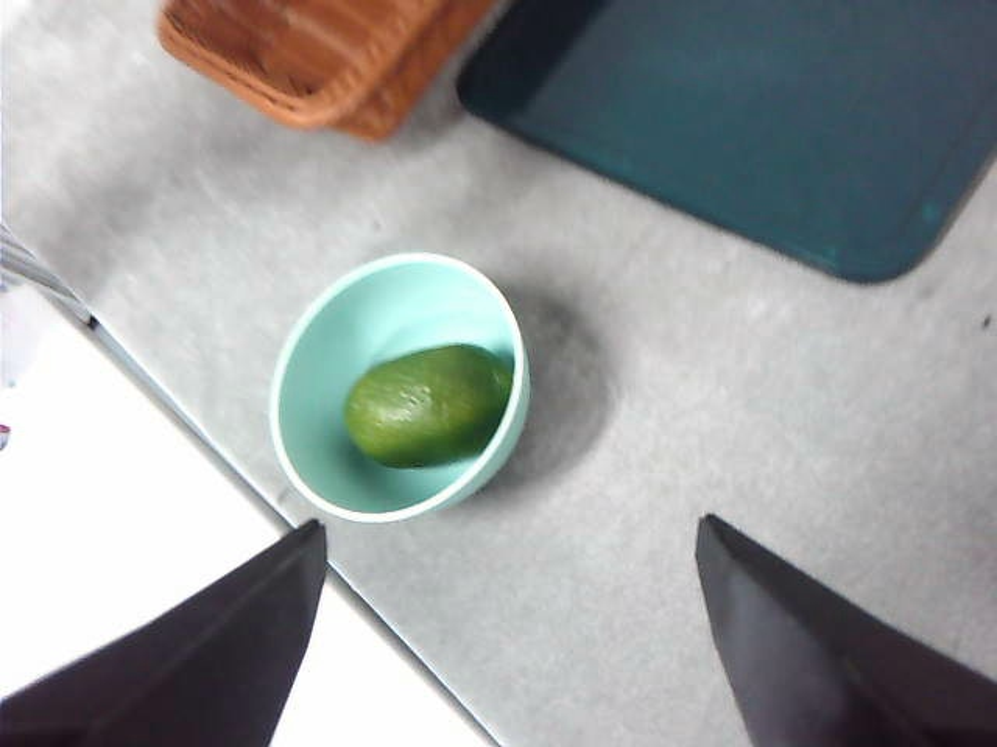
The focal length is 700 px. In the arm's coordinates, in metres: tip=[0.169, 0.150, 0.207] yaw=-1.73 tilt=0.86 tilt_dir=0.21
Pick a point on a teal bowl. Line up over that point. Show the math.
Teal bowl: pixel (399, 304)
Going straight down, the gripper lands at: (687, 620)
Offset right in the image ≈ -0.120 m
Offset up in the image ≈ 0.147 m
Image right, in the arm's axes = (cos(yaw), sin(yaw)) = (cos(-1.73), sin(-1.73)) = (-0.159, -0.987)
Image up, in the arm's axes = (-sin(yaw), cos(yaw)) = (0.987, -0.159)
Move = offset right · image right + offset up · image up = -0.120 · (-0.159, -0.987) + 0.147 · (0.987, -0.159) = (0.164, 0.095) m
Goal = tip + move = (0.169, 0.150) + (0.164, 0.095) = (0.333, 0.245) m
Distance to move = √(0.164² + 0.095²) = 0.190 m
Lined up to begin with (within 0.02 m)? 0.190 ≥ 0.02, so no
